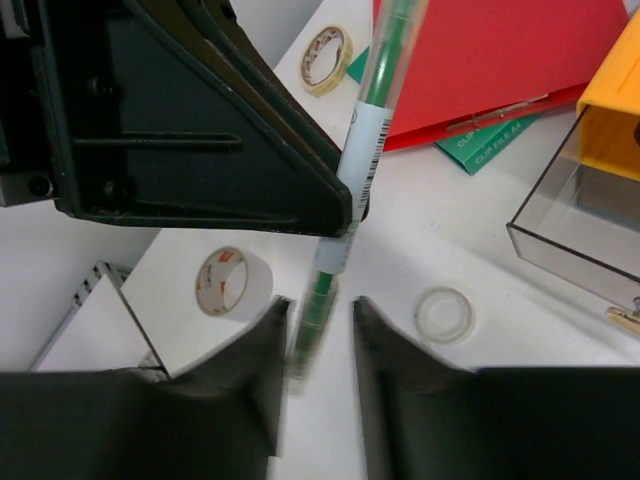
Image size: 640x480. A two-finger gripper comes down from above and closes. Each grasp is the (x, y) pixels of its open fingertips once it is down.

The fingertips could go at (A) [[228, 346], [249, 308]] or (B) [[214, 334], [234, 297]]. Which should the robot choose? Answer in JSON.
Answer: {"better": "B", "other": "finger_hits_object"}

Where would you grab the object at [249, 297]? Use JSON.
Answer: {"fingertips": [[256, 247], [258, 315]]}

